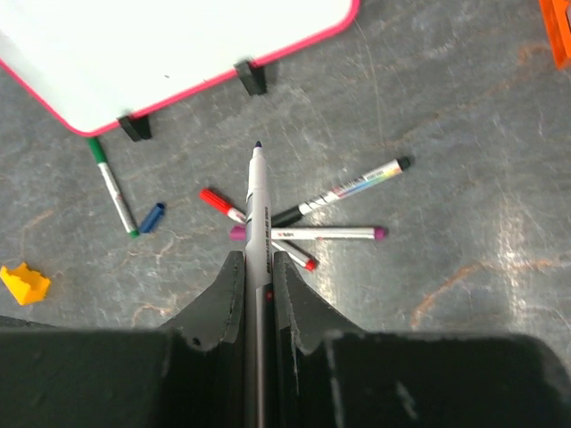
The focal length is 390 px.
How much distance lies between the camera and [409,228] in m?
0.318

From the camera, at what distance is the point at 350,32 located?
1.065 ft

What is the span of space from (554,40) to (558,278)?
0.531 feet

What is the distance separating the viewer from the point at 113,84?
377 mm

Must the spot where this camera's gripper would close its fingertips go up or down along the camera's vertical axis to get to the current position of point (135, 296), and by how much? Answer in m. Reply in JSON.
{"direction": "down", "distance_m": 0.083}

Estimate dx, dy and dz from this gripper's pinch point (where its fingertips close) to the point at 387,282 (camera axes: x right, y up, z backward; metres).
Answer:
(0.095, -0.040, -0.180)

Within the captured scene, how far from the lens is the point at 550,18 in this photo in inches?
10.22

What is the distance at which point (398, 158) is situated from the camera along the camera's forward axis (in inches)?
12.48

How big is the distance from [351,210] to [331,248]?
38mm

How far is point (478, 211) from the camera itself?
0.296 m

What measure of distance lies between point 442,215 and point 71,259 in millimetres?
461

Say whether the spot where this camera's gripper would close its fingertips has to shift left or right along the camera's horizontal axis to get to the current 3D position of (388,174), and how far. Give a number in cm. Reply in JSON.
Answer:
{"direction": "right", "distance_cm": 9.1}

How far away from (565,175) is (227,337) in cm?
29.2

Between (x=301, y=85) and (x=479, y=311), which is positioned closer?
(x=479, y=311)

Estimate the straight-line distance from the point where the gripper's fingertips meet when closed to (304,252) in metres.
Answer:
0.212

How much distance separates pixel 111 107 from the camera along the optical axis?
40.1cm

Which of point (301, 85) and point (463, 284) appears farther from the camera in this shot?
point (301, 85)

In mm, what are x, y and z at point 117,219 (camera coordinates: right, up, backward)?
(-206, -7, -461)

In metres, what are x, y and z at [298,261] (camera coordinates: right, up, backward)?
(0.011, -0.044, -0.354)

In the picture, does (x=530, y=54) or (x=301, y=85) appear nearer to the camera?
(x=530, y=54)

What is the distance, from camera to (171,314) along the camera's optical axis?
436 millimetres

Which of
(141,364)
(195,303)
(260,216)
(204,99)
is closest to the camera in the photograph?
(141,364)

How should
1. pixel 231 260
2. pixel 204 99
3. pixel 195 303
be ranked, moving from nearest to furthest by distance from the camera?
pixel 195 303
pixel 231 260
pixel 204 99

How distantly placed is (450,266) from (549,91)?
0.140 m

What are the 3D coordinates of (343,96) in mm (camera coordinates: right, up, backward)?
(49, 100, -331)

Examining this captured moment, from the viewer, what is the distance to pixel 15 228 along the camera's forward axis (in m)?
0.557

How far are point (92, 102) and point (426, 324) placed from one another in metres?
0.391
